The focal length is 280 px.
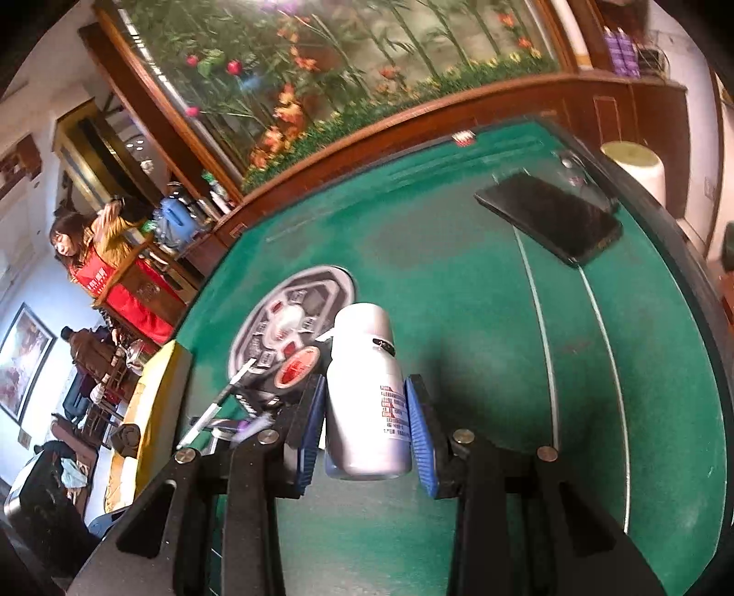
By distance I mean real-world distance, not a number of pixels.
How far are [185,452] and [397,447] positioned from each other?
2.82 inches

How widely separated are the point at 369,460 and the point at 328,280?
0.896ft

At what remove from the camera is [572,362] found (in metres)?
0.142

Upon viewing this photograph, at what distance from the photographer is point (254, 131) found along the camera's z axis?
1.175 m

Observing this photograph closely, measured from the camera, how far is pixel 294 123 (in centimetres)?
110.5

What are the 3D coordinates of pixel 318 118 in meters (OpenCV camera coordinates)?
(-0.227, -0.910, 1.109)

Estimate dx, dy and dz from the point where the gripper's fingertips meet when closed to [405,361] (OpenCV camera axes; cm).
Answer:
(2.9, 0.3, 8.4)

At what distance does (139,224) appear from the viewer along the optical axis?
1652 mm

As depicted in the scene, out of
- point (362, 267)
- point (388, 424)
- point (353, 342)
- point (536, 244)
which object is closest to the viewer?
point (388, 424)

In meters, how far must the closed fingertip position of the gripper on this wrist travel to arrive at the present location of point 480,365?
0.091

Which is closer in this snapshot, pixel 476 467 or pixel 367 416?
pixel 476 467

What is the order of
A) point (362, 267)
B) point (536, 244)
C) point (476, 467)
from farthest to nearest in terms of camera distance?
1. point (362, 267)
2. point (536, 244)
3. point (476, 467)

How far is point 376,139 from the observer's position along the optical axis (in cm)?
106.6

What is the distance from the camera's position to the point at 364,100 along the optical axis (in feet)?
3.311

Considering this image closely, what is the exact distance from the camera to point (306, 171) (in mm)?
1244

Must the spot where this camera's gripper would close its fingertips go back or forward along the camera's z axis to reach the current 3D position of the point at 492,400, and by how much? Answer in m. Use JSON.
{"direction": "forward", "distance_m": 0.029}

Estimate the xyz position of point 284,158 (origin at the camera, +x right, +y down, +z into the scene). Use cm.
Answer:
(-41.8, -76.8, 125.6)

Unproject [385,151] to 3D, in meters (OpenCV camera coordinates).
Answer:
(0.084, -0.693, 1.100)

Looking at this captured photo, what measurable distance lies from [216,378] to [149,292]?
104.2cm

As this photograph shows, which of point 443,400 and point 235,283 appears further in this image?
point 235,283

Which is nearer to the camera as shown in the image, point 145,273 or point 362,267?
point 362,267

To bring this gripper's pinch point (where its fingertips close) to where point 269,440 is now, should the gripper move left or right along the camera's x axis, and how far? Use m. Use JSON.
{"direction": "left", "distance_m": 0.031}

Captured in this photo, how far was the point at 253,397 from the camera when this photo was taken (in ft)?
0.791

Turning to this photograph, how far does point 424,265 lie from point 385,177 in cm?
29.5

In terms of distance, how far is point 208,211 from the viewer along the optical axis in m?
1.470

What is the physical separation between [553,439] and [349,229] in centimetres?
37.3
